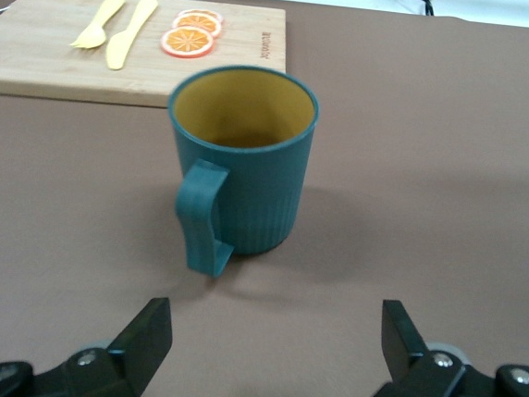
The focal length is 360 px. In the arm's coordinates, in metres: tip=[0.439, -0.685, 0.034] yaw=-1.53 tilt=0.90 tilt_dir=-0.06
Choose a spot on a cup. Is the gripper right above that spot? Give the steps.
Cup: at (243, 120)
Spot straight below the gripper: (271, 356)
Error right in the picture: about -0.027 m
Error up in the picture: about 0.126 m
Picture right, in the arm's axes = (cos(yaw), sin(yaw)) = (cos(-1.53), sin(-1.53)) = (0.041, -0.999)
Picture up, in the arm's axes = (-sin(yaw), cos(yaw)) = (0.999, 0.041)
Move = error right * picture right + error up * picture up = -0.027 * (0.041, -0.999) + 0.126 * (0.999, 0.041) = (0.125, 0.032) m
Goal = tip + move = (0.439, -0.685) + (0.125, 0.032) = (0.564, -0.653) m
Distance to move = sqrt(0.125^2 + 0.032^2) = 0.129 m
Lined up (within 0.02 m)? 0.129 >= 0.02, so no
